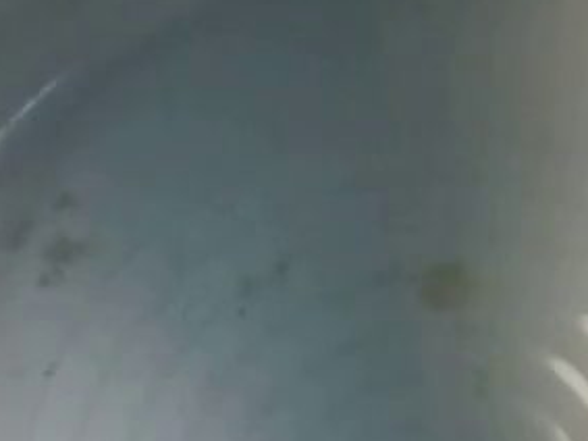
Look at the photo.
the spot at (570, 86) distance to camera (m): 0.175
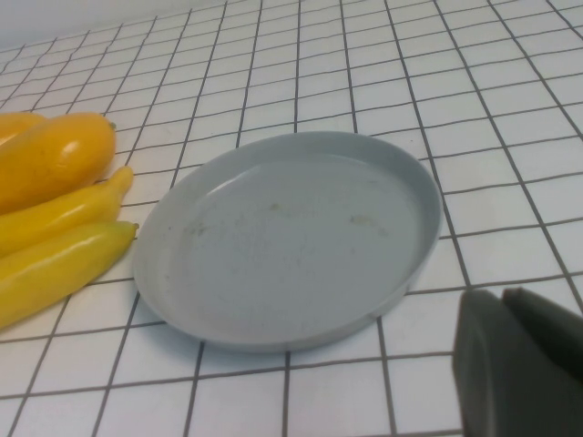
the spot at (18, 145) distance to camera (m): 0.420
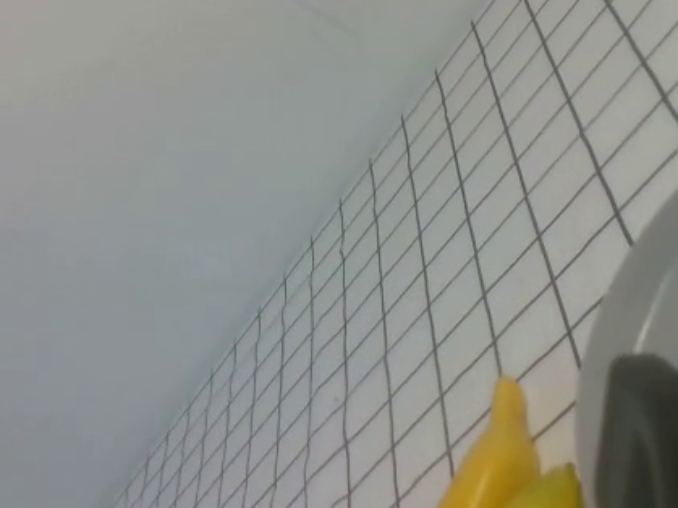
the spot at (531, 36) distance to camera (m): 0.676
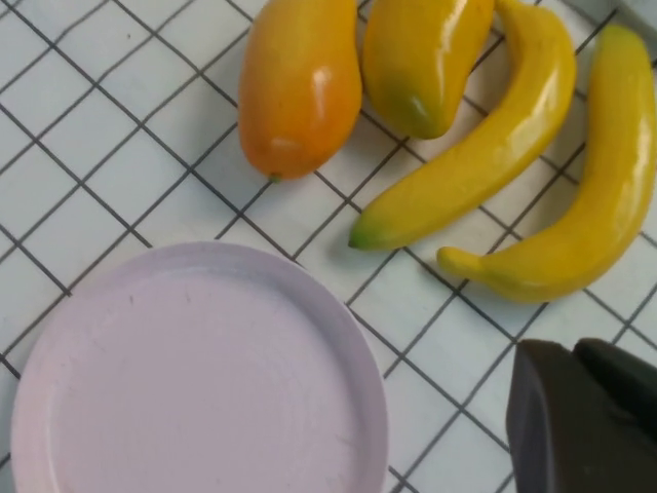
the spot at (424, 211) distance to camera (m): 0.307
